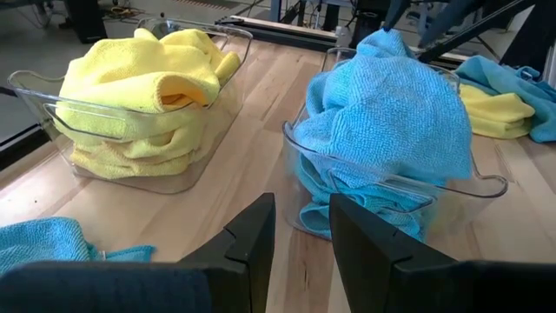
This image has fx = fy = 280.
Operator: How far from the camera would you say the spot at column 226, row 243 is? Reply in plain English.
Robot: I'd estimate 6.7 cm.
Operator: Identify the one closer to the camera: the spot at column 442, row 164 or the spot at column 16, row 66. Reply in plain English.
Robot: The spot at column 442, row 164, it seems.
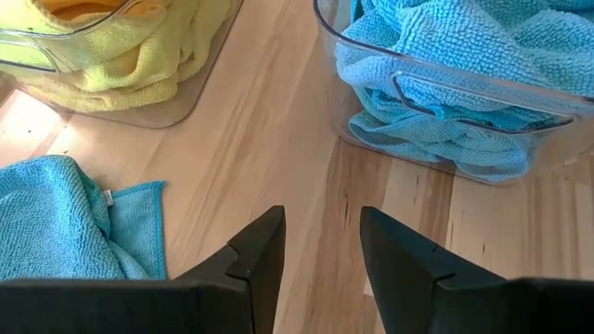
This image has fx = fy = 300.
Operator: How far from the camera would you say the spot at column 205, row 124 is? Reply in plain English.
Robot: I'd estimate 24.5 cm.
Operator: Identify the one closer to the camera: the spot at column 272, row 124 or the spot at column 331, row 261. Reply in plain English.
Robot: The spot at column 331, row 261, it seems.
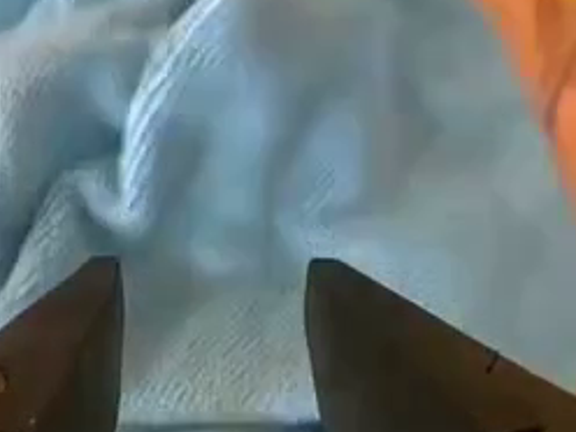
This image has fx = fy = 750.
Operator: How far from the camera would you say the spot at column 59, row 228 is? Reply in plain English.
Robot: I'd estimate 15.2 cm.
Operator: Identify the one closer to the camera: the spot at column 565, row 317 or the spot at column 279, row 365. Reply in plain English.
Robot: The spot at column 279, row 365, it seems.
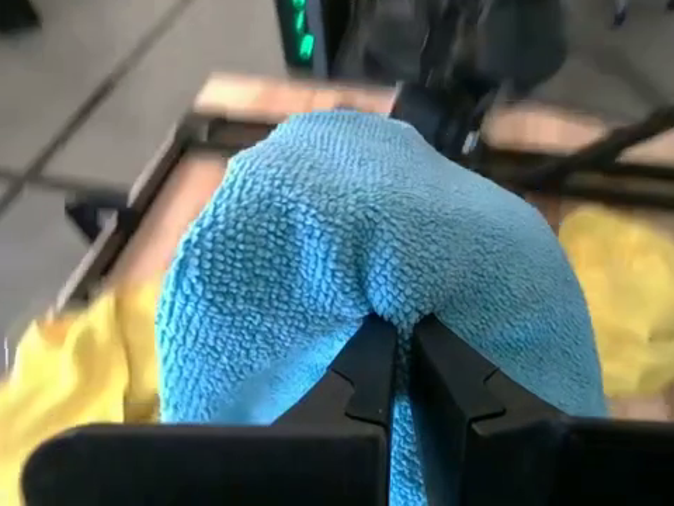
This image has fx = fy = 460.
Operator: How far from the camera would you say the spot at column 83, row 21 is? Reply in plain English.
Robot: I'd estimate 282.4 cm.
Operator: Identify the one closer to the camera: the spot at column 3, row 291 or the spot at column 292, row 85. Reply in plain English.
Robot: The spot at column 292, row 85, it seems.
